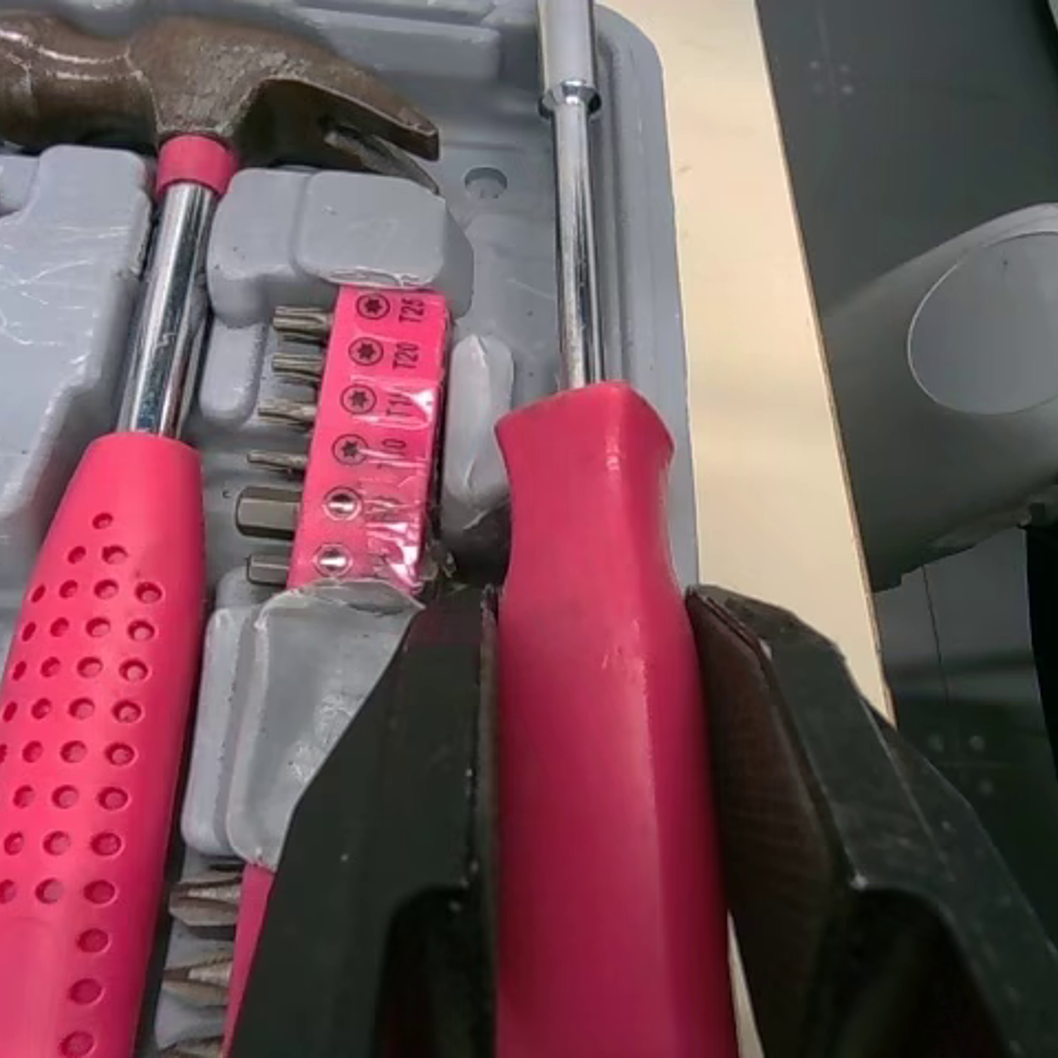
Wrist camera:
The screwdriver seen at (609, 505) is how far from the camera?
Roughly 8.9 cm.

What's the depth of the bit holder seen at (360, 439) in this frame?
Roughly 11.5 cm.

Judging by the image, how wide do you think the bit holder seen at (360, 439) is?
Roughly 1.7 cm.

